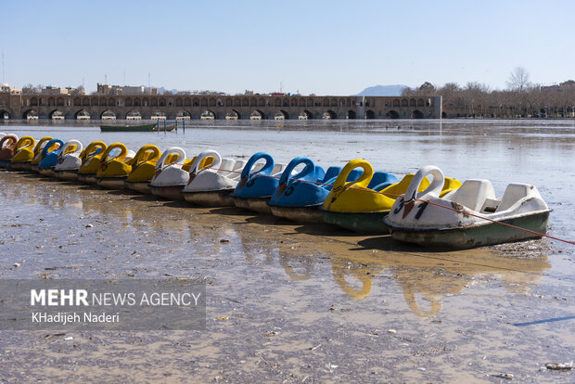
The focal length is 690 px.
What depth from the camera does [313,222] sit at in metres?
8.88

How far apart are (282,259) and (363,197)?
173cm

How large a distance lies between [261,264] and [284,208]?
7.89 ft

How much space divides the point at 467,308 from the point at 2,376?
3.17 meters

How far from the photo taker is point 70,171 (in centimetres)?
1416

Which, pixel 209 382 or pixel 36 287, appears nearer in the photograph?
pixel 209 382

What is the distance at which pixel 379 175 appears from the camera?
9.08 m

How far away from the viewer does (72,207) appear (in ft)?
34.0

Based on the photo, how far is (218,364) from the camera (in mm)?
4027

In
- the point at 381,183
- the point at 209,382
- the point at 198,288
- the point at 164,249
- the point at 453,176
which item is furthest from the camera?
the point at 453,176

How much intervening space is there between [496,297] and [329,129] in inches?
2275

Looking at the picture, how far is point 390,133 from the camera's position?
51156mm

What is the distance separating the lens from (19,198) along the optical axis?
11.5 m

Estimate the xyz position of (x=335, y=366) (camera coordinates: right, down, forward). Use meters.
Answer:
(0.27, 1.00, 3.98)

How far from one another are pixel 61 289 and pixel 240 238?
2.69 metres

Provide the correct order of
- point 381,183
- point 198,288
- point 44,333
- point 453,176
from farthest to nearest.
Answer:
point 453,176 > point 381,183 > point 198,288 > point 44,333

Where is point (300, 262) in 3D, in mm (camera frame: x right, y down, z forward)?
(120, 670, 6641)

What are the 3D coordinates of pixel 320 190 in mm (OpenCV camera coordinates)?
(422, -18, 8898)

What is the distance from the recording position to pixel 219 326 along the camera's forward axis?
468 cm

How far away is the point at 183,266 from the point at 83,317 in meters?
1.59

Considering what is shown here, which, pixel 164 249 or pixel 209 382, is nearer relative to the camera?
pixel 209 382

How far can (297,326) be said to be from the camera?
4668 millimetres
